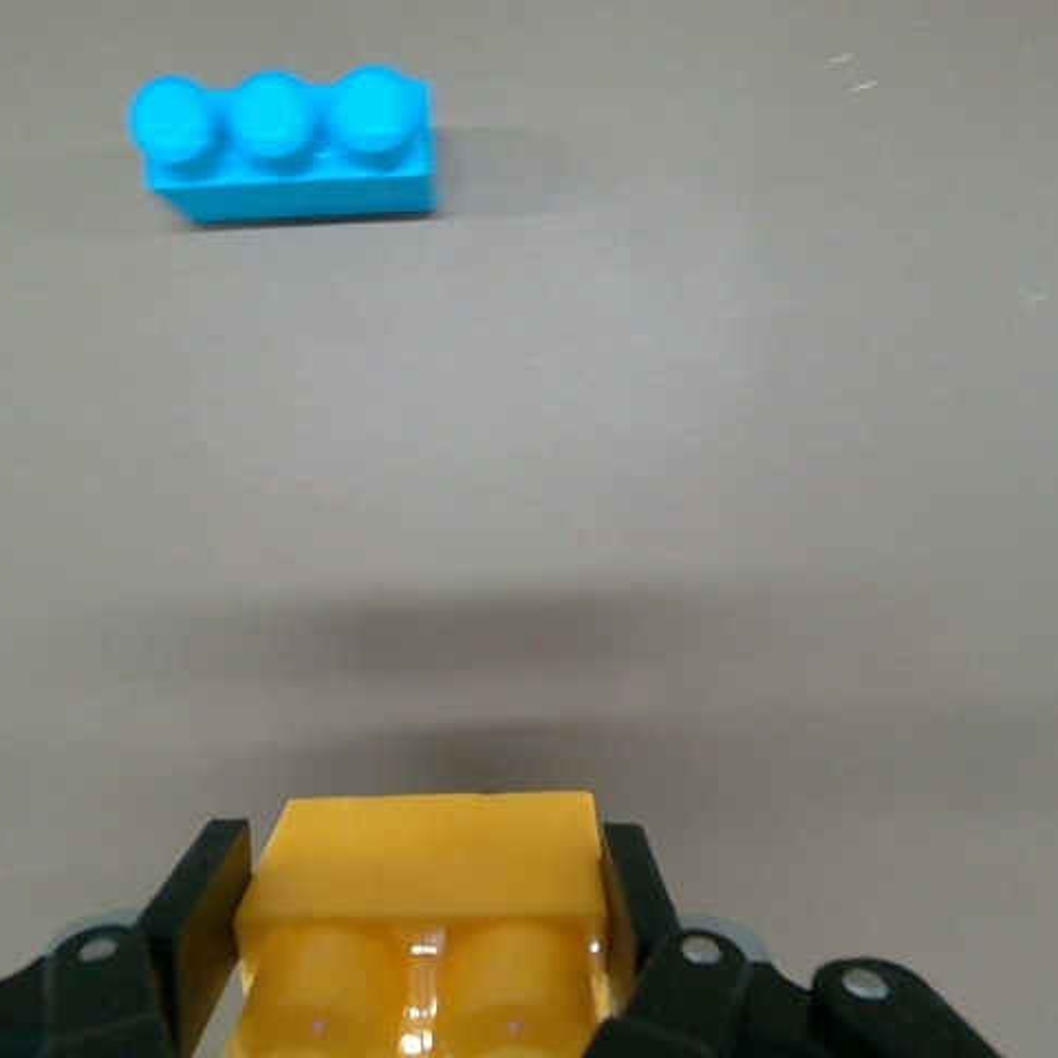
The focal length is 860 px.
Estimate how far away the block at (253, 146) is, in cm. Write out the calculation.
Real size ≈ 9.2 cm
Endpoints: (142, 152), (433, 138)
Size in pixels = √((433 − 142)² + (152 − 138)²) = 291 px
Depth = focal length × real size ÷ size in pixels = 860 × 9.2 ÷ 291 = 27.2 cm
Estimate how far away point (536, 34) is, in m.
0.311
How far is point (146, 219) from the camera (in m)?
0.317
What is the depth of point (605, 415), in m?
0.322
